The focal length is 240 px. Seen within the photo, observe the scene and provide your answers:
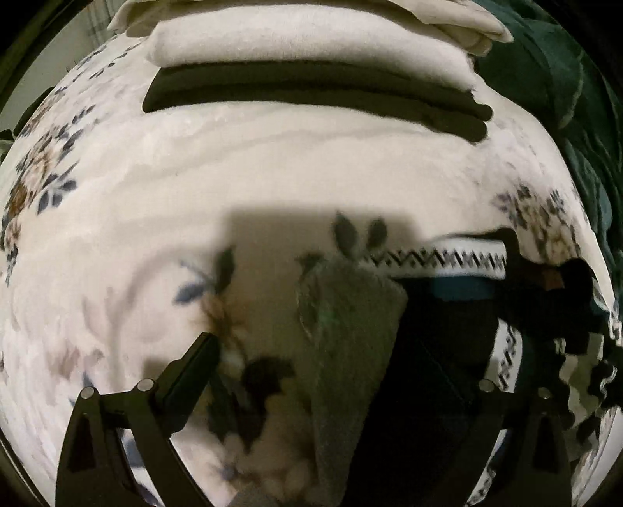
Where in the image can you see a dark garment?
[448, 351]

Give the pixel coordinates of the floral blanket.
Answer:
(273, 156)

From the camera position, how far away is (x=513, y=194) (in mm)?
146

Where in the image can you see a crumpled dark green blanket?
[565, 98]

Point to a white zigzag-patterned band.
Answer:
(440, 259)
